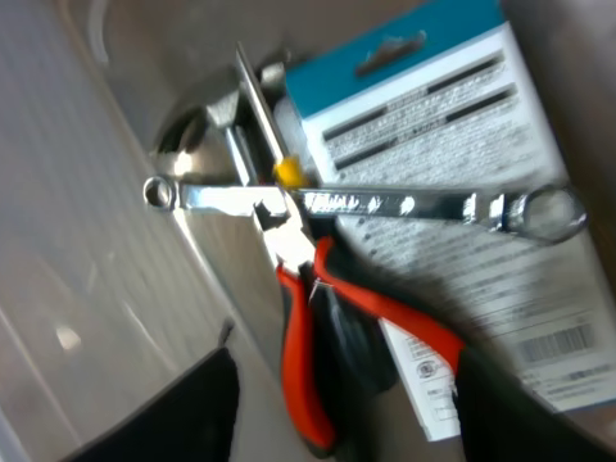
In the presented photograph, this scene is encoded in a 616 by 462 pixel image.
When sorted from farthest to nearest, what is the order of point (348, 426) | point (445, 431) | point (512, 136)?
1. point (348, 426)
2. point (445, 431)
3. point (512, 136)

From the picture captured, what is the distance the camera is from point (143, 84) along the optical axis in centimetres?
19.6

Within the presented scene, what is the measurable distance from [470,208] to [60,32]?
0.203 meters

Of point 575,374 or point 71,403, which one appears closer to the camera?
point 575,374

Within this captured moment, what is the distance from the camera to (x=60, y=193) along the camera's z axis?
21.9 cm

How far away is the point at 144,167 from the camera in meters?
0.203

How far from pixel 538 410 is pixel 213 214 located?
6.17 inches

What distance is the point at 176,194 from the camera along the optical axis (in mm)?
176

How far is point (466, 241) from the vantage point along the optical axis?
13.9cm

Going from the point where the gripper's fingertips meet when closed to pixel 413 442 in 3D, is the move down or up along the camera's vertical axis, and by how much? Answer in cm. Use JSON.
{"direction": "down", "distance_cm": 5.9}

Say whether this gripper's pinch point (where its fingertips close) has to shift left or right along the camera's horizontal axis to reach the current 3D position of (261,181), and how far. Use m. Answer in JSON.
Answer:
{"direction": "left", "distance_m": 0.027}

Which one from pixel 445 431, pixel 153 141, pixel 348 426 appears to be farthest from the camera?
pixel 153 141

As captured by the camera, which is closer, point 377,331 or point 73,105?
point 377,331

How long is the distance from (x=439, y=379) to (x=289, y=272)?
0.068 metres

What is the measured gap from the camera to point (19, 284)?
9.33 inches

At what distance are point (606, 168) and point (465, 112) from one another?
0.064 metres

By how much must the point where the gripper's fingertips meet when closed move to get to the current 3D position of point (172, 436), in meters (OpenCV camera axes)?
(-0.028, -0.004, -0.032)

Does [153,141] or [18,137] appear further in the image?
[18,137]

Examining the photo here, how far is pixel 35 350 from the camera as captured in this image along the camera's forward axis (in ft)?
0.790

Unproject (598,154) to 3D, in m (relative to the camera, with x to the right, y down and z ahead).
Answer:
(0.109, -0.029, 0.146)

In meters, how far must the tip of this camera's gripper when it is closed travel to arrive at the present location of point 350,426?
0.099

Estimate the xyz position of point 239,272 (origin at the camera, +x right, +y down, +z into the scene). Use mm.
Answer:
(-31, 19, 196)

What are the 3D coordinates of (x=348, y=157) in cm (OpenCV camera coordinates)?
(1.5, -2.6, 14.7)

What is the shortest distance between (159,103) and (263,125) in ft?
0.205

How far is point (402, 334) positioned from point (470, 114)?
0.267 ft

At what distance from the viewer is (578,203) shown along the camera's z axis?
0.120 m

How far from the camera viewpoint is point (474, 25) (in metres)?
0.128
